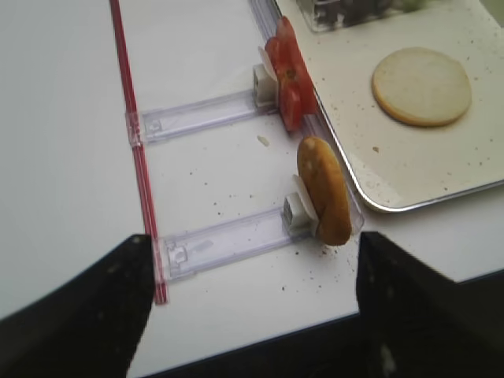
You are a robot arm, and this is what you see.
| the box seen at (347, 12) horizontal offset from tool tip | right by 11 cm |
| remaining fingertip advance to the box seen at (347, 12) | 37 cm |
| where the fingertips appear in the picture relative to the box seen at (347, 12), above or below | below |
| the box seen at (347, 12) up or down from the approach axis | up |
